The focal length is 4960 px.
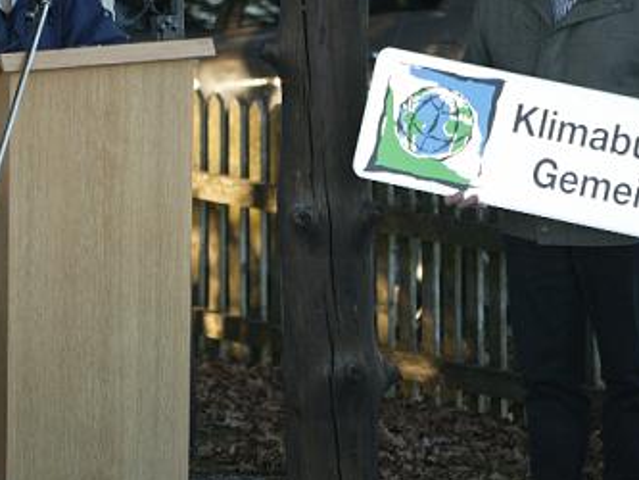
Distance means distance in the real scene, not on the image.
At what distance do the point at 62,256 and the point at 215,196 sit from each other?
7.63m

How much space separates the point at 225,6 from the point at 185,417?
7348mm

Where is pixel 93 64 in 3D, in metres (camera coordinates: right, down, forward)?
(-0.57, -0.44, 12.52)

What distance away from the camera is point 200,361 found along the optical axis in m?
20.4

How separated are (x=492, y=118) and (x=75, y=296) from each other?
3.93 ft

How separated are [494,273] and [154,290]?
5128 millimetres

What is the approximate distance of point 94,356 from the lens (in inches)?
508

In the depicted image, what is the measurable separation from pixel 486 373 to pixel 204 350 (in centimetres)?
284

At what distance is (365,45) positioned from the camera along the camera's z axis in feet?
45.1

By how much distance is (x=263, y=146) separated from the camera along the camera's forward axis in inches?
778

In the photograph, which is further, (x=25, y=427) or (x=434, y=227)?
(x=434, y=227)

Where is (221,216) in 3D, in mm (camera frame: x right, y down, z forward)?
(-402, -99, 20372)

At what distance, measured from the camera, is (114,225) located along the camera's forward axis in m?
12.8

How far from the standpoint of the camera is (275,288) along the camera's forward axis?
20205 mm

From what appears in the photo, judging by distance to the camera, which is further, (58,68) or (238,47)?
(238,47)

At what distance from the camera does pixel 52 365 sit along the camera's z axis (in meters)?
12.8

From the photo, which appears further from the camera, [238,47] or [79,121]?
[238,47]

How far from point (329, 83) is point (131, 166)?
0.96 m

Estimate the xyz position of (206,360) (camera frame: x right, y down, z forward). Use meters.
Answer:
(-0.47, 0.50, 20.48)

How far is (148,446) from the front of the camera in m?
13.2

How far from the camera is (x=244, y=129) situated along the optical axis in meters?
19.8
